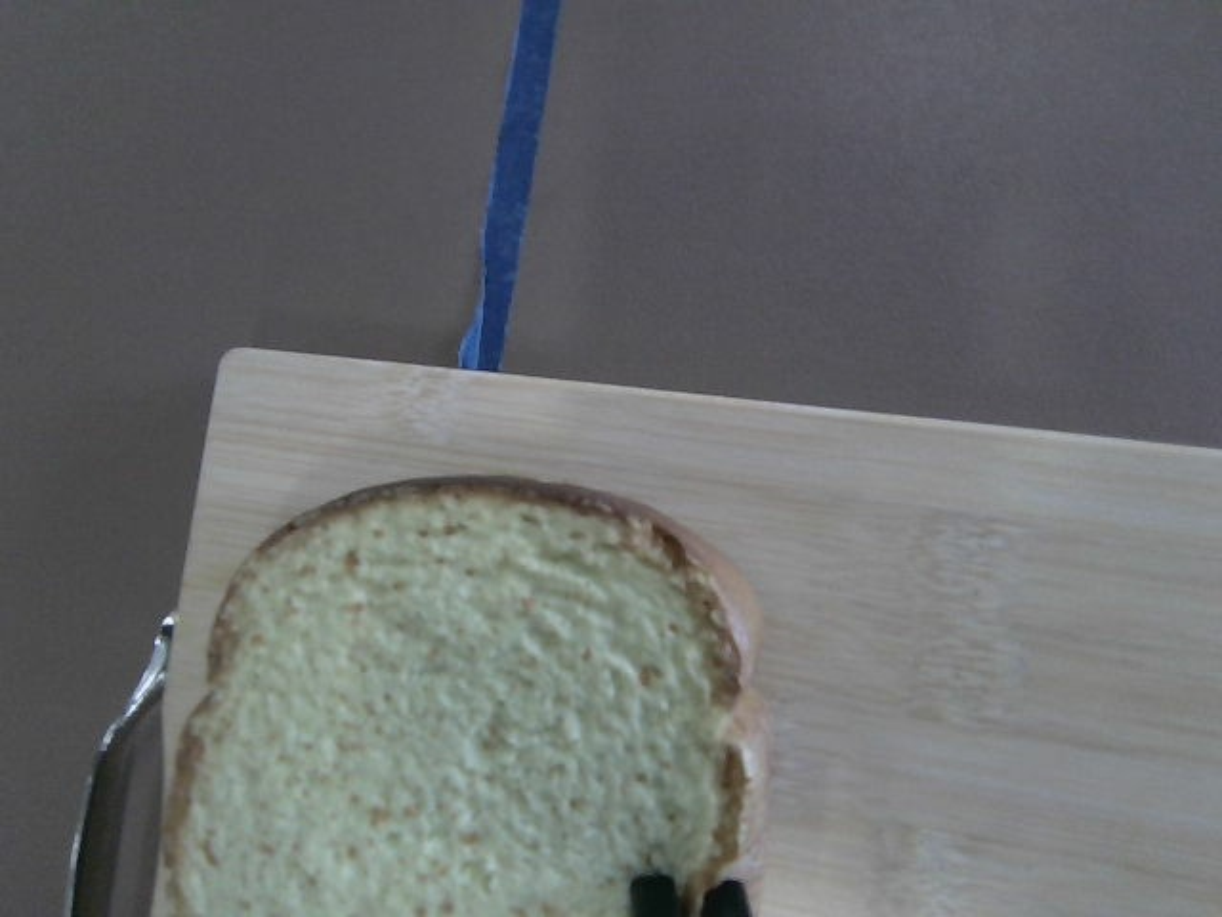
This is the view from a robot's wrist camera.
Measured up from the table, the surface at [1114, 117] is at 0.0 cm.
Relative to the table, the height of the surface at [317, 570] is 3.5 cm.
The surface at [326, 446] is 1.5 cm above the table.
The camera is 18.9 cm above the table.
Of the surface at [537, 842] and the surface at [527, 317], the surface at [537, 842] is higher.
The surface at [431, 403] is 1.5 cm above the table.
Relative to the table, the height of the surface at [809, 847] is 1.5 cm.
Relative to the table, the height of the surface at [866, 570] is 1.5 cm.
